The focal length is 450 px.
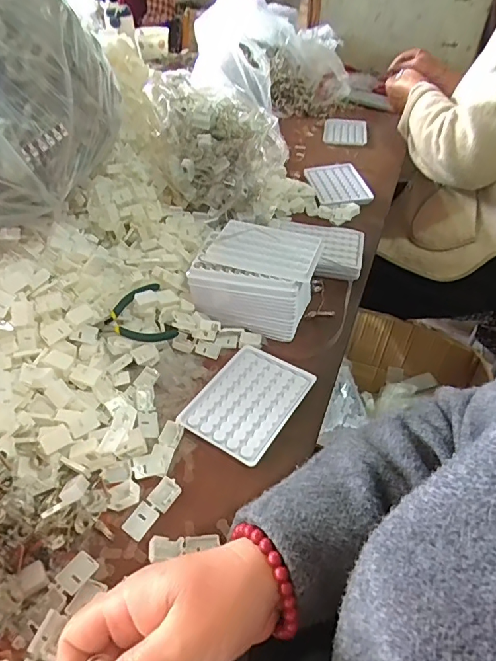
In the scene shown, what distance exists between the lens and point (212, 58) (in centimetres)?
105.1

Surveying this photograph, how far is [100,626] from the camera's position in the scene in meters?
0.236

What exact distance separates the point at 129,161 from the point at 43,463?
1.592ft

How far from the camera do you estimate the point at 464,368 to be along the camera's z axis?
2.987 ft

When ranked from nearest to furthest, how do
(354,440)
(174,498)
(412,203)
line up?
(354,440)
(174,498)
(412,203)

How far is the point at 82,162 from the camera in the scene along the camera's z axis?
55.9 cm

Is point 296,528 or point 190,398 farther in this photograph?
point 190,398

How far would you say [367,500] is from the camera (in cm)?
28.1

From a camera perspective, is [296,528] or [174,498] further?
[174,498]

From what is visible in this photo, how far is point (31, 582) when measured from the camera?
34.2 cm

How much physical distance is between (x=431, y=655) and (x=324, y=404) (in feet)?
0.992

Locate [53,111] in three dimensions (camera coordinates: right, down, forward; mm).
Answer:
(-198, -223, 461)

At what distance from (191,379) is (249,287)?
12.2 cm

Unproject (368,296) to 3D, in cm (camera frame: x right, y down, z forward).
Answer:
(29.6, -8.4, 111.1)

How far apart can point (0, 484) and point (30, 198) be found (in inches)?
10.70

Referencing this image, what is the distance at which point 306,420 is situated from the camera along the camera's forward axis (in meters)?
0.469

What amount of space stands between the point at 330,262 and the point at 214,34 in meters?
0.704

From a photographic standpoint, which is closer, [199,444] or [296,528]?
[296,528]

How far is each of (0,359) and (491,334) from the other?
3.618ft

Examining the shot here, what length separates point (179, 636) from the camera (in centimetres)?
22.0

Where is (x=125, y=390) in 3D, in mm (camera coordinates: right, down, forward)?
(-128, 63, 475)

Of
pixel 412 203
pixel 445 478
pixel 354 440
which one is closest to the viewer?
pixel 445 478

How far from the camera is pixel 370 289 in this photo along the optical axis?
1.093m
